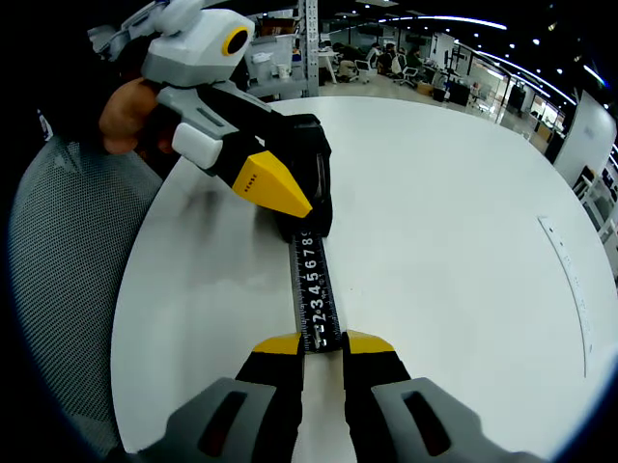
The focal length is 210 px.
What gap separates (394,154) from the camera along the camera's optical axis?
0.824 ft

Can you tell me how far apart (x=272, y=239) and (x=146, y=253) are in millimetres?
151

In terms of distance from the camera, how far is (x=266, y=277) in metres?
0.153

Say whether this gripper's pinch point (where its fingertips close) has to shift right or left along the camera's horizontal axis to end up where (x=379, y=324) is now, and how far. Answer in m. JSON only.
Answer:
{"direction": "right", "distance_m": 0.040}

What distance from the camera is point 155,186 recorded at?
24.2 cm

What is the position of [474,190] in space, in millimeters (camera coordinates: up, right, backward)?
(63, 213, -211)

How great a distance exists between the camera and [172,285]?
0.147 m

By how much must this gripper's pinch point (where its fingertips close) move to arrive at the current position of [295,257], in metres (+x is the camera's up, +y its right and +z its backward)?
(0.047, -0.019, -0.020)

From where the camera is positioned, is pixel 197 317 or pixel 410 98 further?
pixel 410 98

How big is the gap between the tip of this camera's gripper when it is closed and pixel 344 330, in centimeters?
1.5

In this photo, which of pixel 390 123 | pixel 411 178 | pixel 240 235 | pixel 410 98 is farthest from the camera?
pixel 410 98

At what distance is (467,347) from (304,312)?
0.130 metres

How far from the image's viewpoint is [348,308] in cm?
13.6

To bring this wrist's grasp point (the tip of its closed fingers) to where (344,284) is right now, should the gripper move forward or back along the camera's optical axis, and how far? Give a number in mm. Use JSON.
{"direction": "forward", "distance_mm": 22}

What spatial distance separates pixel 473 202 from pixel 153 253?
37.7 cm

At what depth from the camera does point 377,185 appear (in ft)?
0.693

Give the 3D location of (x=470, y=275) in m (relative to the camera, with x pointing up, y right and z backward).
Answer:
(-0.035, 0.139, -0.144)

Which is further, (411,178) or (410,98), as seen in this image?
(410,98)

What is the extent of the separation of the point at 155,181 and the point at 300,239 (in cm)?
27.1

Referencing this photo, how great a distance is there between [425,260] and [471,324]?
0.231ft

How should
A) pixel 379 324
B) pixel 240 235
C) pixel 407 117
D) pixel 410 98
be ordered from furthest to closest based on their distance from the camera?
pixel 410 98 → pixel 407 117 → pixel 240 235 → pixel 379 324

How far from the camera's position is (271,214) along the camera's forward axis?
0.191 meters

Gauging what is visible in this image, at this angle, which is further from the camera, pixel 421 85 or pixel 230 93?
pixel 421 85

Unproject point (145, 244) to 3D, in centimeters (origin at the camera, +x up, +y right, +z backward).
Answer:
(-0.9, -19.8, -17.6)

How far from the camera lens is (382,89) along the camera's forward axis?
9.749 ft

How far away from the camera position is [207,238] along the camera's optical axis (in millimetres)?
177

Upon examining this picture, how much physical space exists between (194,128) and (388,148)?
0.254 m
